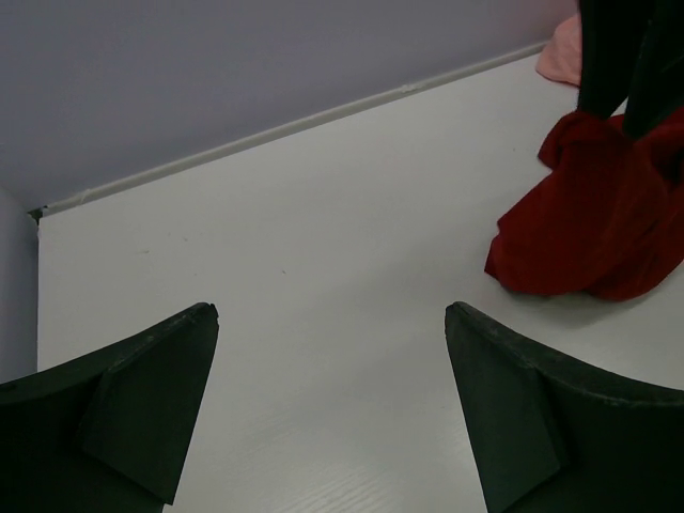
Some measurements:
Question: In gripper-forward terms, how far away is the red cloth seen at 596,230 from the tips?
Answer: 0.164 metres along the approach axis.

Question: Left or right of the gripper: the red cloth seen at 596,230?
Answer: Right.

